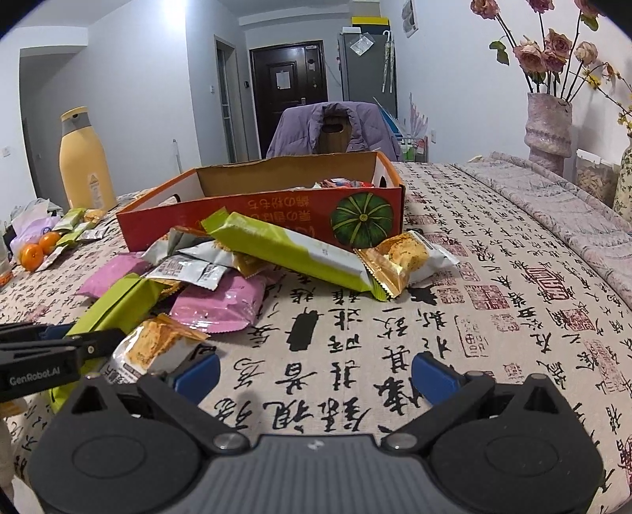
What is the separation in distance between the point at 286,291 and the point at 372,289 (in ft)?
0.237

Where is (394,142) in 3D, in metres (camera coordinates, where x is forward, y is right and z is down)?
(1.173, 0.345, -0.638)

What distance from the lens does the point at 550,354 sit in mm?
155

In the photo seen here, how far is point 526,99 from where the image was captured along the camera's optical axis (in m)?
0.649

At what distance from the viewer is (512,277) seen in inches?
9.37

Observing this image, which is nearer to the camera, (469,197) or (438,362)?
(438,362)

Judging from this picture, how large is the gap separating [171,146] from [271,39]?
107.65 inches

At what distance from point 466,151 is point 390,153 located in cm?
46.4

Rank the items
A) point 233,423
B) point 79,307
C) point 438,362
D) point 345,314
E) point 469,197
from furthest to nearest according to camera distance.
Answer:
point 469,197
point 79,307
point 345,314
point 233,423
point 438,362

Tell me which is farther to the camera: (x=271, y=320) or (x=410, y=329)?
(x=271, y=320)

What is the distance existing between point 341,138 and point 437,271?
111.5 centimetres

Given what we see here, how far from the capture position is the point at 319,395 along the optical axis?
15.9 cm

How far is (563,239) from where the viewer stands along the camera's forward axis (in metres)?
0.288

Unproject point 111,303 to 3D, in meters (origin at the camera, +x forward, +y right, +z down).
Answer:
(0.187, -0.159, 0.013)

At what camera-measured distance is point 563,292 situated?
0.209 metres

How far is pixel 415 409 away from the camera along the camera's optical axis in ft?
0.471

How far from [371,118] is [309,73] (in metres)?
3.719

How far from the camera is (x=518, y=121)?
73.8 centimetres

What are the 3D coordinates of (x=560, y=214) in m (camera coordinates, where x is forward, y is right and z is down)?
(0.357, 0.410, -0.119)

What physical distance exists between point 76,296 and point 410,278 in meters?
0.375

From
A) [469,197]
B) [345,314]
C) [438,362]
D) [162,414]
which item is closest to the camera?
[162,414]

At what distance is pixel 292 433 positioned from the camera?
140mm
